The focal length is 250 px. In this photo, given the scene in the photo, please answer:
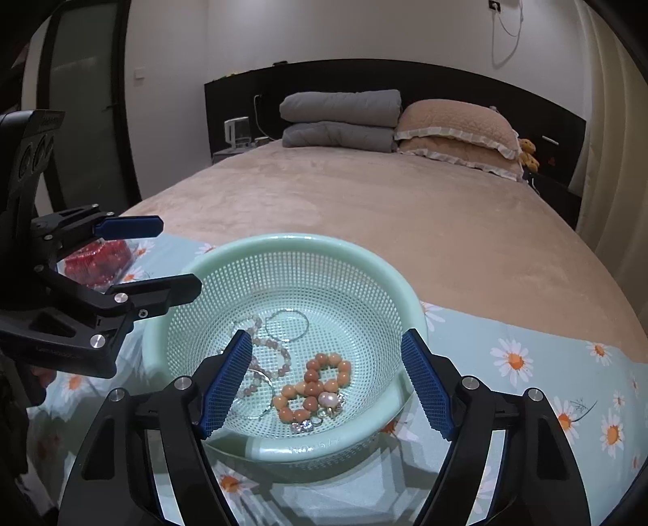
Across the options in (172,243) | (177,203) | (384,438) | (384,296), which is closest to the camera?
(384,438)

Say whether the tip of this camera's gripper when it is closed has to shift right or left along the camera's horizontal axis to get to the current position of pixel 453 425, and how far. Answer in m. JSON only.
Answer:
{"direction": "right", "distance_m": 0.039}

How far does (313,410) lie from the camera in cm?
17.1

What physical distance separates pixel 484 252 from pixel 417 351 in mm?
361

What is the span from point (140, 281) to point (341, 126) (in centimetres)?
126.2

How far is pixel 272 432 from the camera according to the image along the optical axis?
0.529ft

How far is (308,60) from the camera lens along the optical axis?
1.303 meters

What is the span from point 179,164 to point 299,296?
2.075 m

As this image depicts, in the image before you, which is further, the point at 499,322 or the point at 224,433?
the point at 499,322

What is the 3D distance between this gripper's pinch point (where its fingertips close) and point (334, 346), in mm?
112

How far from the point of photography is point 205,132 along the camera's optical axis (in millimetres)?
1859

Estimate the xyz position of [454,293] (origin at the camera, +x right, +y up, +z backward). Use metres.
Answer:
(0.168, -0.031, -0.285)

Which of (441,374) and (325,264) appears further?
(325,264)

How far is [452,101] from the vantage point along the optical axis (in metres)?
0.988

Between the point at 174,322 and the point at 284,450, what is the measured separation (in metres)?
0.139

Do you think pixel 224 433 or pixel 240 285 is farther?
pixel 240 285

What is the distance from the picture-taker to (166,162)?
157.9cm

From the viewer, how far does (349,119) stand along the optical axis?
1.083 meters

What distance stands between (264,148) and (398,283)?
1234 millimetres

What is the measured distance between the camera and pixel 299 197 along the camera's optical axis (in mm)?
543

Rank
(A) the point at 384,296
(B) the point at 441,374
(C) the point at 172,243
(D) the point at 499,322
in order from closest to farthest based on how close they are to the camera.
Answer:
(B) the point at 441,374 < (A) the point at 384,296 < (D) the point at 499,322 < (C) the point at 172,243

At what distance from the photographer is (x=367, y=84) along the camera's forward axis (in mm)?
1252

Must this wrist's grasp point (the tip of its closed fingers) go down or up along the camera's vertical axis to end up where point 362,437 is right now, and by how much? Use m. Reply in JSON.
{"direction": "down", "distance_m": 0.047}

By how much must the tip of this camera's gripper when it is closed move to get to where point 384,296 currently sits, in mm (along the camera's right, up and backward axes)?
(53, 13, -82)

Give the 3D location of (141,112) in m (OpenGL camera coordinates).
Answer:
(-1.323, 1.145, -1.180)

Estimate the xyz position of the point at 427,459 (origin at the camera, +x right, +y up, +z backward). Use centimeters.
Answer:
(8.0, -14.7, -13.8)

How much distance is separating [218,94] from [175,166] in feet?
2.430
